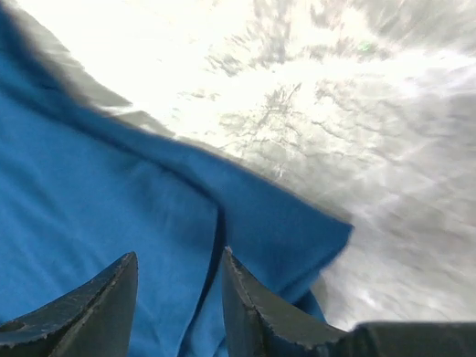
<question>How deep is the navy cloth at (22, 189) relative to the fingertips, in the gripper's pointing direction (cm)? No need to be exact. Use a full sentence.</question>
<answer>Depth-wise, along the approach, the navy cloth at (22, 189) lies in front of the fingers by 7 cm.</answer>
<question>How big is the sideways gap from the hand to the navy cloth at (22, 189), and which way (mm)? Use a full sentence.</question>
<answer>For the fingers to line up with the navy cloth at (22, 189), the hand should shift 100 mm left.</answer>
